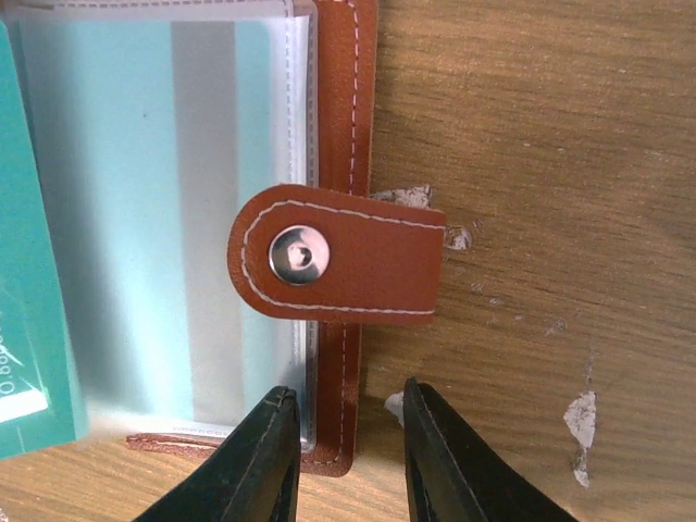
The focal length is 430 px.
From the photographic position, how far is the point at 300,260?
2.57 inches

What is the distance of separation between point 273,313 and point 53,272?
0.05 meters

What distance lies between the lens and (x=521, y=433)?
0.308 ft

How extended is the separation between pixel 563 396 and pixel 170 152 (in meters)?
0.10

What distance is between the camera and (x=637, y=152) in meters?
0.08

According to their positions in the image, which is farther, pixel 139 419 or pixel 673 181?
pixel 139 419

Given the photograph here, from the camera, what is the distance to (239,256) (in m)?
0.06

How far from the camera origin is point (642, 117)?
0.257 feet

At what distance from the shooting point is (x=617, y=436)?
0.09m

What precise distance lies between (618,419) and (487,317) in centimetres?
3.5

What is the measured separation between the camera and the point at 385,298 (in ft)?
0.22

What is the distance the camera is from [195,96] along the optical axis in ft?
0.26

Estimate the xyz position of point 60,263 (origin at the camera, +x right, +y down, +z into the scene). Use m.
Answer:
(-0.061, 0.000, 0.089)

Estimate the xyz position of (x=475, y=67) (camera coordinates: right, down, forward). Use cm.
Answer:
(2.4, -3.7, 8.1)

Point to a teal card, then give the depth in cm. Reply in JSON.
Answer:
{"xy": [27, 272], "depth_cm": 7.8}
